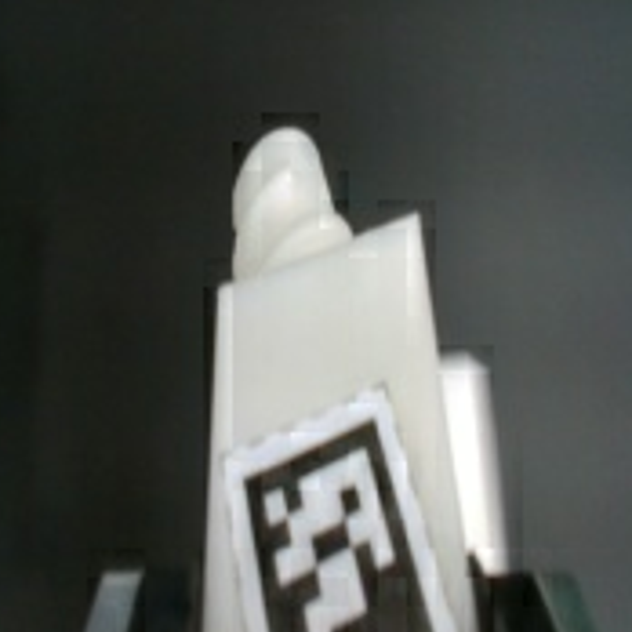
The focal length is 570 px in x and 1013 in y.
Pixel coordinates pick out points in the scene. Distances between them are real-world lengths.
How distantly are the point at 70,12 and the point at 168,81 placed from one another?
3.9 cm

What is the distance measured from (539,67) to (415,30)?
50 mm

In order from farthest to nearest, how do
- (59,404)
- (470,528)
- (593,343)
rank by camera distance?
(593,343), (59,404), (470,528)

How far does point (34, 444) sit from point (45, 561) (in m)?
0.02

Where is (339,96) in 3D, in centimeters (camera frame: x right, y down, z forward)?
(0.9, -4.7, 21.7)

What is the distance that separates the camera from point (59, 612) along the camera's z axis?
0.17m

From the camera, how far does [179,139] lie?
0.676 feet

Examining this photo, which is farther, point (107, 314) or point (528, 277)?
point (528, 277)

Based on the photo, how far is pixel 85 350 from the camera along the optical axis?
189 millimetres

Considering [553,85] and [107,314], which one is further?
[553,85]

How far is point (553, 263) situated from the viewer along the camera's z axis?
217 mm

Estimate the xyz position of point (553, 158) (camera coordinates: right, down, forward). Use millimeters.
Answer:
(91, -34, 224)

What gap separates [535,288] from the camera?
0.21 metres

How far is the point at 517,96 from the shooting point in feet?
0.74

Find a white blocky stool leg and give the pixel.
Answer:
(328,365)

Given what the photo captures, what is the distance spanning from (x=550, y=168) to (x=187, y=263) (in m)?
0.14

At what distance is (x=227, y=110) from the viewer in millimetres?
210

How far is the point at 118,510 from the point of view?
18.2 centimetres
